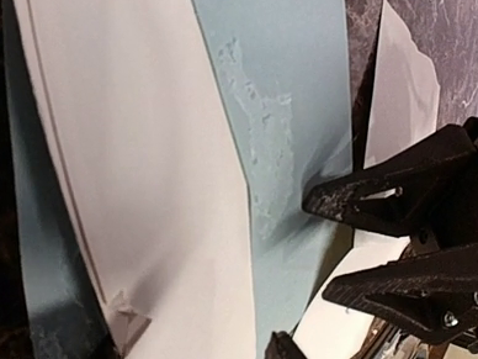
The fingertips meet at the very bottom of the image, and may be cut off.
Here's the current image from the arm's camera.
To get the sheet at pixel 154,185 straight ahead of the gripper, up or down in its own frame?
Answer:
up
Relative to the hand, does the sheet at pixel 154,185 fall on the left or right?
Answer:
left
